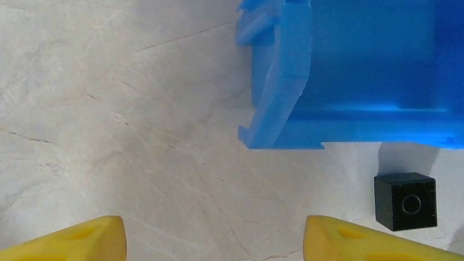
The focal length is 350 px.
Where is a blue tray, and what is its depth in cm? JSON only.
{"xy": [391, 56], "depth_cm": 23.8}
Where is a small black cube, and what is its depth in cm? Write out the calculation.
Position in the image: (406, 195)
Endpoints: (404, 173), (407, 228)
Size in the image = √((407 − 404)² + (228 − 173)²) = 55 px
Real size ≈ 3.5 cm
Depth = focal length × real size ÷ size in the image = 350 × 3.5 ÷ 55 = 22.3 cm
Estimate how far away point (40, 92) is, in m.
0.22
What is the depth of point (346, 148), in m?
0.24
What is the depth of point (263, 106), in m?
0.15
